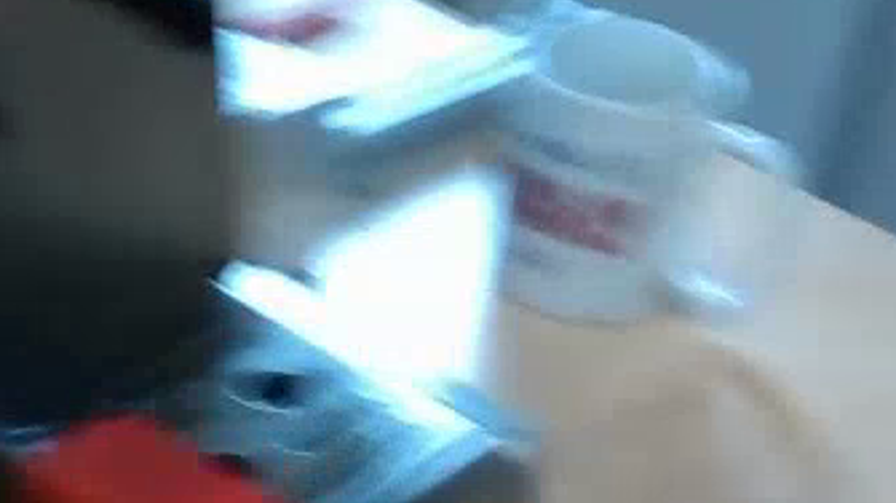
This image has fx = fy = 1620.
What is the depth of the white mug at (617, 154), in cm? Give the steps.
True span ≈ 11.4 cm
Endpoints: (506, 259), (719, 59)
Span in the image = √((719 − 506)² + (259 − 59)²) = 292 px
Depth = focal length × true span / span in the image = 1620 × 11.4 / 292 = 63.2 cm
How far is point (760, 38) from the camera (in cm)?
145.2
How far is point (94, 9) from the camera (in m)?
0.413
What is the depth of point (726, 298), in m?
0.671
